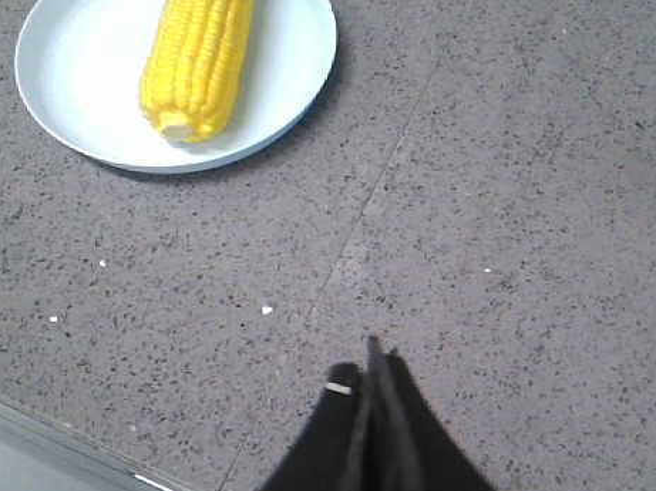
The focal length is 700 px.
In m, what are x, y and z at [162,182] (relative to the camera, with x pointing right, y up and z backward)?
(-0.090, 0.034, -0.388)

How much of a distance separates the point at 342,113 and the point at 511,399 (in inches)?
7.36

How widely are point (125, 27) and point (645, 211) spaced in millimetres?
326

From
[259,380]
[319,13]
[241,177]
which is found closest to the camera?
[259,380]

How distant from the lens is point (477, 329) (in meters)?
0.341

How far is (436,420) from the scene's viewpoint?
3.66 inches

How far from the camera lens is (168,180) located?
15.32 inches

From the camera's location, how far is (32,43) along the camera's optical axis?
0.419 m

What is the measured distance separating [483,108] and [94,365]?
0.252m

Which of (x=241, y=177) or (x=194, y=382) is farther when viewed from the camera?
(x=241, y=177)

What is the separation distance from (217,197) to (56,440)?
141 mm

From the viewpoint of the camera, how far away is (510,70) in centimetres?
42.0

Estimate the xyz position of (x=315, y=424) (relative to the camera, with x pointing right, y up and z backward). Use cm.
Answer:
(-0.2, -2.3, -9.2)

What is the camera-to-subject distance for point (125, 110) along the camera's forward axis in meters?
0.409

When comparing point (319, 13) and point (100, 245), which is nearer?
point (100, 245)

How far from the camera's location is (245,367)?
33.6cm

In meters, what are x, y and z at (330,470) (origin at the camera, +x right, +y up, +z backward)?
(0.000, -0.026, -0.082)

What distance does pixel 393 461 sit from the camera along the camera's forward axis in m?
0.084

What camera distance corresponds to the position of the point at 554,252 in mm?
360

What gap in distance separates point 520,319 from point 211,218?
168mm

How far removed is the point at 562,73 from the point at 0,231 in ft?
1.083

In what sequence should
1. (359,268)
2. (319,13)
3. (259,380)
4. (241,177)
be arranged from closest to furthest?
(259,380), (359,268), (241,177), (319,13)

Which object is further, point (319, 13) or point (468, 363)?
point (319, 13)
